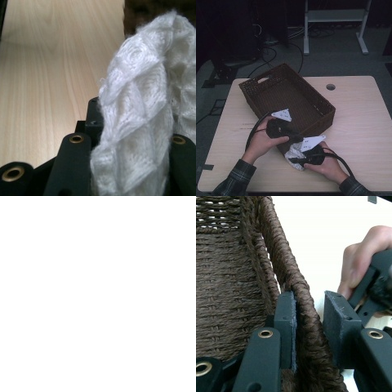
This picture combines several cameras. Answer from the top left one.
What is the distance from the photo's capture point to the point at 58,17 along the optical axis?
26.5 centimetres

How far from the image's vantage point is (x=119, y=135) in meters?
0.062

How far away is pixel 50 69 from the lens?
0.195 m

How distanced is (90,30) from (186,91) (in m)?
0.178

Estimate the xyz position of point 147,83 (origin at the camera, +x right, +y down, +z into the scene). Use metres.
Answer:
(0.018, -0.005, 0.065)

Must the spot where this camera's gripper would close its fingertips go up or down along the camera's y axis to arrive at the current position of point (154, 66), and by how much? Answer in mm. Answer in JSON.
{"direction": "up", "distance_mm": 18}

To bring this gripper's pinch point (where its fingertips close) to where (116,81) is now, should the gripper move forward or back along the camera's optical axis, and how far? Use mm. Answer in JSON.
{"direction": "back", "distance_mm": 43}

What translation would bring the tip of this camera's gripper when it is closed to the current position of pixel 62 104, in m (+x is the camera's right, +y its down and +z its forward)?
(-0.042, 0.000, 0.050)

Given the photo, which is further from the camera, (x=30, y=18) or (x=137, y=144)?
(x=30, y=18)

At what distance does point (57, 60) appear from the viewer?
0.663 ft

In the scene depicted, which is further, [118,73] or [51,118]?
[51,118]

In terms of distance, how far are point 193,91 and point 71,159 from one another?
0.066m

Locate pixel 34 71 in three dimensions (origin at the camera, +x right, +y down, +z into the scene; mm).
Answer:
(-70, -29, 195)

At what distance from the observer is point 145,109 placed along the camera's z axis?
6.2cm

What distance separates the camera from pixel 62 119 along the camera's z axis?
0.502ft

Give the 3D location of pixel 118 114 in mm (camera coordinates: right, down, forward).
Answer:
(7, 6, 66)

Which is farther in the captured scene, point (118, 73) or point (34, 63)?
point (34, 63)

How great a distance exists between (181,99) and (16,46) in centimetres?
21.3

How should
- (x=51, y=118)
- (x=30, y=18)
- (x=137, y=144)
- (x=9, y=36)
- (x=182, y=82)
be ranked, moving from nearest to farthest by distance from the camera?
(x=137, y=144), (x=182, y=82), (x=51, y=118), (x=9, y=36), (x=30, y=18)

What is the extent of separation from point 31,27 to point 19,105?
0.466 ft

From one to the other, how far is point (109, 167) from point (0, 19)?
0.270 m

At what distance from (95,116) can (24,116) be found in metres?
0.093

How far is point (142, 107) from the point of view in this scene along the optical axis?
6.3 centimetres

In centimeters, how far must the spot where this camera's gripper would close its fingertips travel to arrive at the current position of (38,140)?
7.0

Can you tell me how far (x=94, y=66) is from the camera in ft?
0.623

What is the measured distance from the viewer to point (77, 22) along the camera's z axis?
25.0 centimetres

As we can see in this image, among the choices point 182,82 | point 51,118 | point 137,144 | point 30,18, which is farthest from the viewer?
point 30,18
